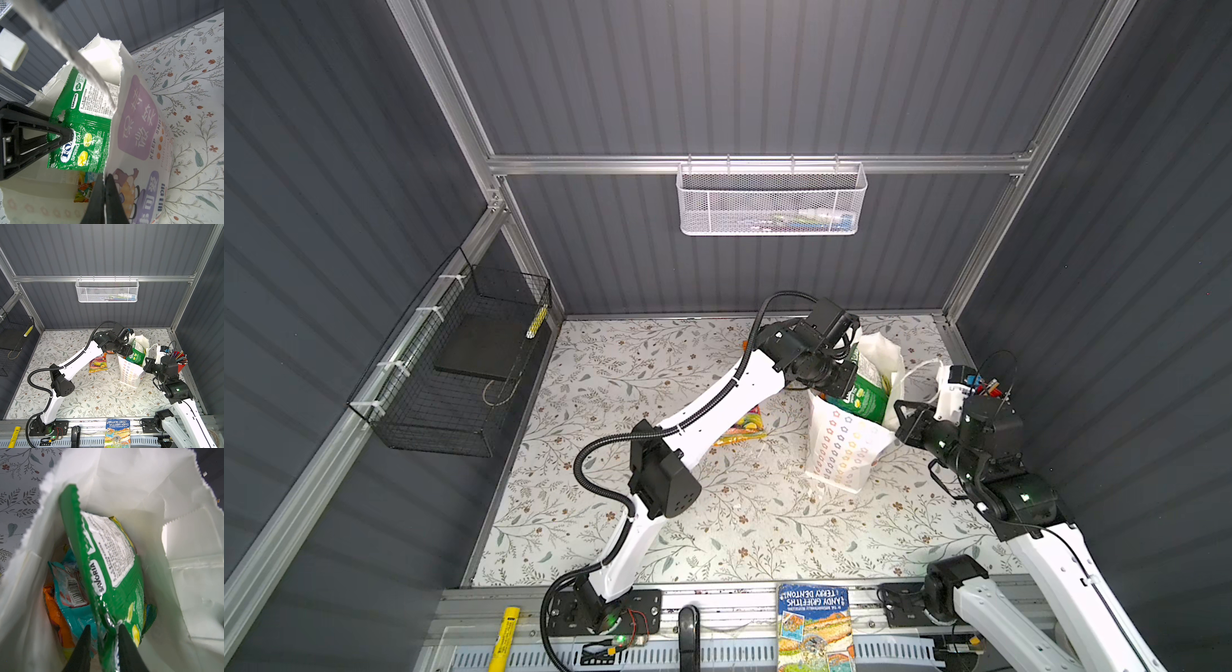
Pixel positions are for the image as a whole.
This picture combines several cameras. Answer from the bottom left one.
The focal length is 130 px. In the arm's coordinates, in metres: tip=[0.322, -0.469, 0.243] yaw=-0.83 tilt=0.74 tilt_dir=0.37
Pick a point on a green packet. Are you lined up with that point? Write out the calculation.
Green packet: pixel (109, 568)
Where the gripper would land if lowered straight down: (103, 633)
Offset right in the picture ≈ 0.002 m
Offset up in the picture ≈ 0.044 m
Picture right, in the arm's axes = (cos(yaw), sin(yaw)) = (cos(-0.83), sin(-0.83)) = (0.675, -0.738)
Picture up, in the arm's axes = (-sin(yaw), cos(yaw)) = (0.738, 0.675)
Move = offset right · picture right + offset up · picture up = 0.002 · (0.675, -0.738) + 0.044 · (0.738, 0.675) = (0.034, 0.028) m
Goal = tip + move = (0.322, -0.469) + (0.034, 0.028) = (0.356, -0.441) m
Distance to move = √(0.034² + 0.028²) = 0.044 m
Lined up (within 0.02 m)? 0.044 ≥ 0.02, so no
